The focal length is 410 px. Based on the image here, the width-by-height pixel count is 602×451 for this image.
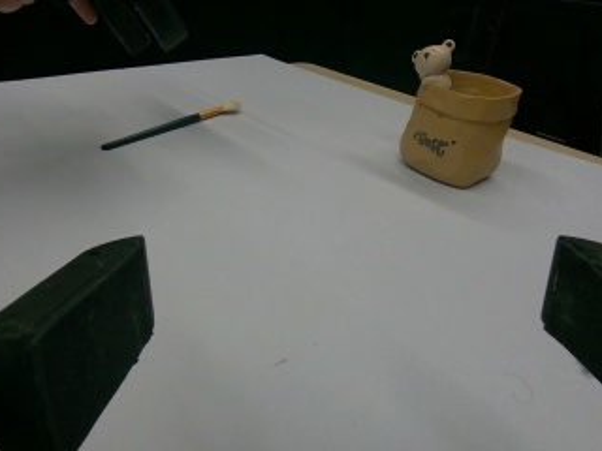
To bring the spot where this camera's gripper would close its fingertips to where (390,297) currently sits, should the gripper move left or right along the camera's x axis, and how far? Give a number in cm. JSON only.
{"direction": "right", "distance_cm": 3.8}

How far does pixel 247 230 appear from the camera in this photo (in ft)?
0.897

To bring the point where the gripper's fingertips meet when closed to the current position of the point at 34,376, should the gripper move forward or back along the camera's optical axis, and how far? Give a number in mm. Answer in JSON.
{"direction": "back", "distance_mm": 57}

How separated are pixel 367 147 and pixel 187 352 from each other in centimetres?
27.7

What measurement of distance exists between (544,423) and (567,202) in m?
0.221

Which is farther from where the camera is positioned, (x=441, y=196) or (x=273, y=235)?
(x=441, y=196)

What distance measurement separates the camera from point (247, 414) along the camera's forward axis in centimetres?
16.5

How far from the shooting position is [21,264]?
0.774 feet

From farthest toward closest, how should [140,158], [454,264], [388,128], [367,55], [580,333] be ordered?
[367,55]
[388,128]
[140,158]
[454,264]
[580,333]

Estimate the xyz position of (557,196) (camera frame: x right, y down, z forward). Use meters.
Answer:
(0.213, -0.024, 0.332)

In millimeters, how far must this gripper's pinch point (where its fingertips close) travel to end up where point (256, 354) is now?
100

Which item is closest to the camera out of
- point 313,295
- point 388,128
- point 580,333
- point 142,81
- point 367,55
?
point 580,333

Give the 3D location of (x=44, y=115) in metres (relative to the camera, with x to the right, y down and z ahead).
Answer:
(-0.264, -0.113, 0.425)

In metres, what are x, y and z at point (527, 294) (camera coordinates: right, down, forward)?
(0.131, 0.040, 0.232)

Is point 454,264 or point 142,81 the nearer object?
point 454,264

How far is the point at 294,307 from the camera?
216 mm

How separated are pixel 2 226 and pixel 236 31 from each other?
1343mm

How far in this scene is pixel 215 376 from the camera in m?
0.180

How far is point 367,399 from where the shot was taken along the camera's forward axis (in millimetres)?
173

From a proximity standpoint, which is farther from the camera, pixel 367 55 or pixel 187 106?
pixel 367 55

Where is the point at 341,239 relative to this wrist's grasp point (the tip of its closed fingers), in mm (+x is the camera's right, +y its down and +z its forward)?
(15, 3, 156)

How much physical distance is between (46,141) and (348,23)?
1.583 metres

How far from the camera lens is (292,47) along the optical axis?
63.66 inches

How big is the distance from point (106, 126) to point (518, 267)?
1.256 ft

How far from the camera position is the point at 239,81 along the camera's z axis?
22.29 inches

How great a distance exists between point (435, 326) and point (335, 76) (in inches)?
22.72

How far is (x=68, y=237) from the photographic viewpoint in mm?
257
